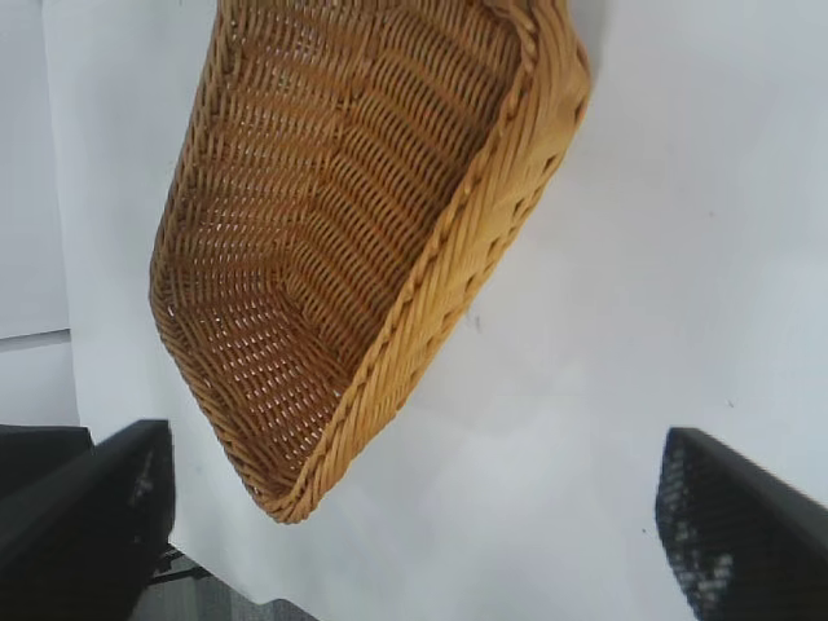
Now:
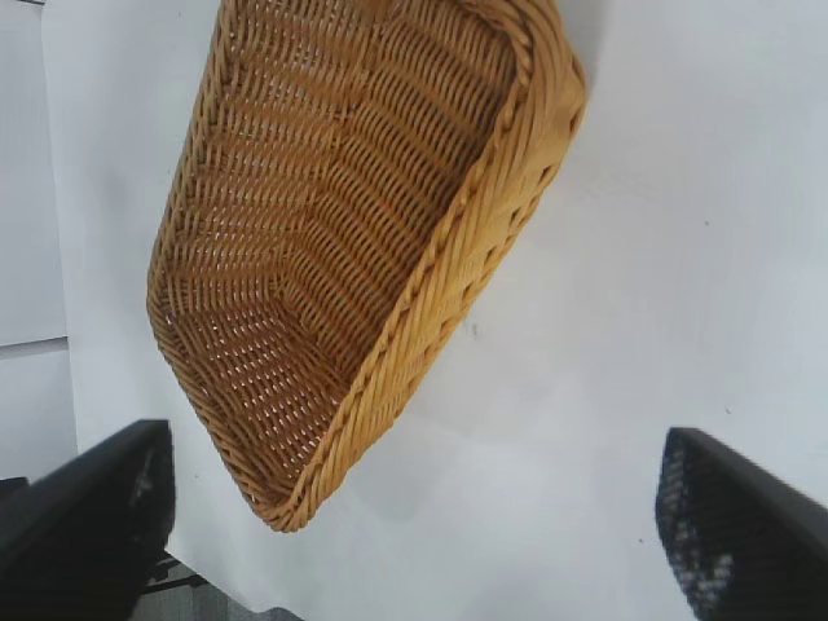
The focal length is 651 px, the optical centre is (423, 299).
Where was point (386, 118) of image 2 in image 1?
[388, 107]
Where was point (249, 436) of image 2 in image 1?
[251, 428]
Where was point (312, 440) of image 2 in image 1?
[314, 432]
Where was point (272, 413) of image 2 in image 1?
[274, 405]
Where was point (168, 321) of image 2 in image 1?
[171, 313]
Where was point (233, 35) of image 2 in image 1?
[234, 23]
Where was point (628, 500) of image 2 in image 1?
[631, 492]
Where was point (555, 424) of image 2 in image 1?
[558, 417]
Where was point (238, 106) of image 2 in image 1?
[240, 96]
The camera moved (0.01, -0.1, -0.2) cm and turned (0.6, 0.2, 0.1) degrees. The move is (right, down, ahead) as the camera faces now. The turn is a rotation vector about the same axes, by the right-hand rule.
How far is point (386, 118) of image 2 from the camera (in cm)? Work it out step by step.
Match in image 1: (388, 107)
Lens distortion: small
Corrected for the turn = (388, 107) rotated by (-0.6, -0.2, -0.1) degrees = (386, 114)
Disparity in y = 114 - 118 = -4 px, too small to triangulate
Depth ≈ 35.6 cm
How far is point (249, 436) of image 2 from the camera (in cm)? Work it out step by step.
Match in image 1: (251, 428)
Lens distortion: small
Corrected for the turn = (251, 428) rotated by (-0.6, -0.2, -0.1) degrees = (248, 436)
Disparity in x = 248 - 249 = -1 px, too small to triangulate
Depth ≈ 35.9 cm
